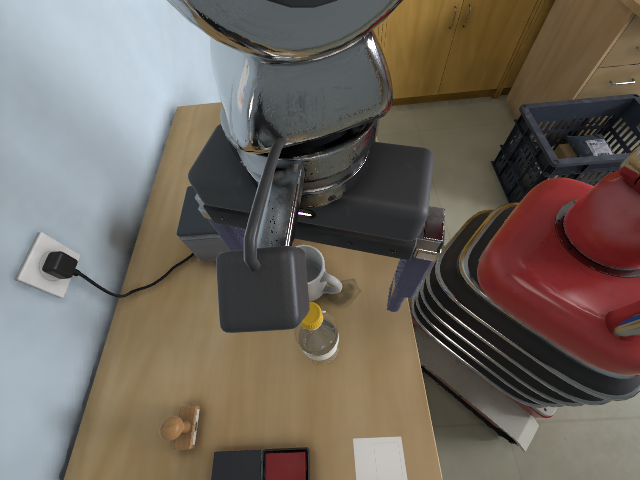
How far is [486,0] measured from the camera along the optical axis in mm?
1542

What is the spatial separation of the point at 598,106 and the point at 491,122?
548mm

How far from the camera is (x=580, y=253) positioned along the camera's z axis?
566 mm

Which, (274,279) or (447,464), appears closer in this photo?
(274,279)

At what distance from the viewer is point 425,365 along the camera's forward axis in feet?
3.67

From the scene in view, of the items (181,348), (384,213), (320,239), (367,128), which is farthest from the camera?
(181,348)

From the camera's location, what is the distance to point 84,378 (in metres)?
0.56

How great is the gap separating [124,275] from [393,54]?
5.898 ft

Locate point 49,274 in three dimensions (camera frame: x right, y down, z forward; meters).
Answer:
(-0.441, 0.056, 0.494)

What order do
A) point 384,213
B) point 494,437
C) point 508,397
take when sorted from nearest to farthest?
point 384,213 → point 508,397 → point 494,437

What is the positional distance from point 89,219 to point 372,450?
0.66 m

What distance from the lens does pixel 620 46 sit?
1.26m

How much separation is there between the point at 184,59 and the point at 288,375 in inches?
43.33

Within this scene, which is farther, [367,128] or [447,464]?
[447,464]

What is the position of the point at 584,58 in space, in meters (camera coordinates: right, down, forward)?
(1.209, -0.829, 1.385)

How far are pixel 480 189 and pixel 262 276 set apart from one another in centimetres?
185.1

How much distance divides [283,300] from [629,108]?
2104 millimetres

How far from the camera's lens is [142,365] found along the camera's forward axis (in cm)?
56.7

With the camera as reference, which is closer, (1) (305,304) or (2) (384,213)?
(1) (305,304)

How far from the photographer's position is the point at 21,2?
0.49 meters

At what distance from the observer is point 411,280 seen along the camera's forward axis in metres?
0.23

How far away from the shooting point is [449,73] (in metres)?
1.87

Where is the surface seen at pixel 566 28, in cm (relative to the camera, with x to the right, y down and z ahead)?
(119.8, -102.8, 147.3)
